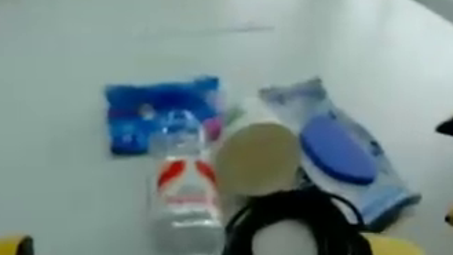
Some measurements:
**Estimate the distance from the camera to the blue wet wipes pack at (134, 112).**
It's 0.315 m away.

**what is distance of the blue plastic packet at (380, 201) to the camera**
Approximately 0.228 m.

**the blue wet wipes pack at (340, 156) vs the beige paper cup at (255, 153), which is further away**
The blue wet wipes pack is further away.

